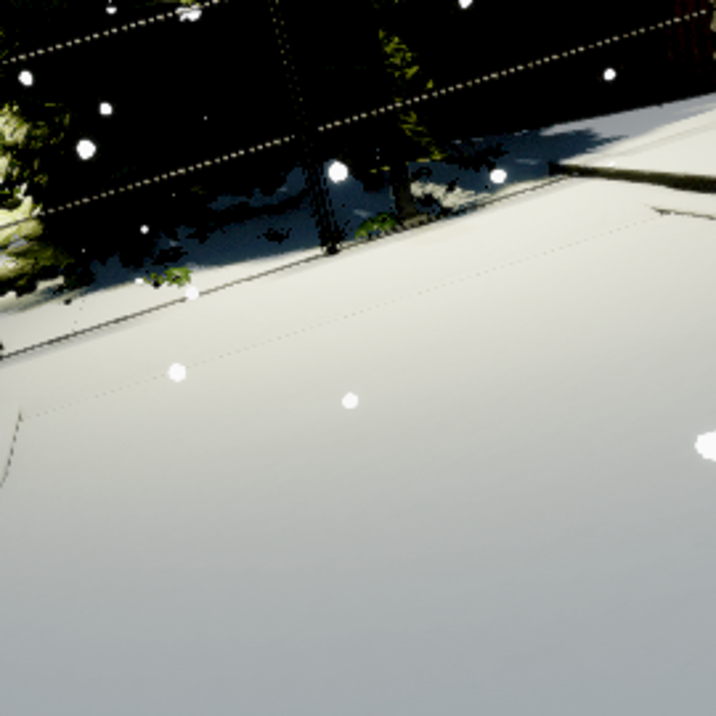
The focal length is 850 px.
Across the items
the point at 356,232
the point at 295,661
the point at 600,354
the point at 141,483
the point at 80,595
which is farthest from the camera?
the point at 356,232

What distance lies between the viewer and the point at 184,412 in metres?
6.64

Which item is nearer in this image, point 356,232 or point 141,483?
point 141,483

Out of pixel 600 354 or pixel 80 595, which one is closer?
pixel 80 595

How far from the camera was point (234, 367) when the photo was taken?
292 inches

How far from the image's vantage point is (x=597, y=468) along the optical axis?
15.0ft

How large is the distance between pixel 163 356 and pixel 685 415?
4.85m

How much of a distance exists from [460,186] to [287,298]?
14.7ft

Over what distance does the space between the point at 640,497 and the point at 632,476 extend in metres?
0.21

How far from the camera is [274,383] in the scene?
681 centimetres

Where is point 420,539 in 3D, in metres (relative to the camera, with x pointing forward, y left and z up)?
(4.24, -0.27, -0.90)

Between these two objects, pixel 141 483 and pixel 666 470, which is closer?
pixel 666 470

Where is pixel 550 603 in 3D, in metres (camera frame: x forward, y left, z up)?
(3.62, -0.75, -1.01)

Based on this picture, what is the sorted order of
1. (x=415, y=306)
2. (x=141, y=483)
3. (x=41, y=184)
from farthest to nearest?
1. (x=41, y=184)
2. (x=415, y=306)
3. (x=141, y=483)

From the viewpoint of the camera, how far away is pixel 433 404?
5.75 m

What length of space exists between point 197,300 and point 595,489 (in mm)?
6235

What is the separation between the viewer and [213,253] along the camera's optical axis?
40.3 feet

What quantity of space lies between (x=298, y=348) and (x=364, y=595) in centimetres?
385

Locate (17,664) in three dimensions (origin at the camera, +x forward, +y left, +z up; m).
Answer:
(3.88, 1.66, -1.49)

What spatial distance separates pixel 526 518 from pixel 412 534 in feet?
1.79

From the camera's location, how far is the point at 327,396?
20.7ft

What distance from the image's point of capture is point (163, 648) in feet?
12.4

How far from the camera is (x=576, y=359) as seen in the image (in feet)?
19.5
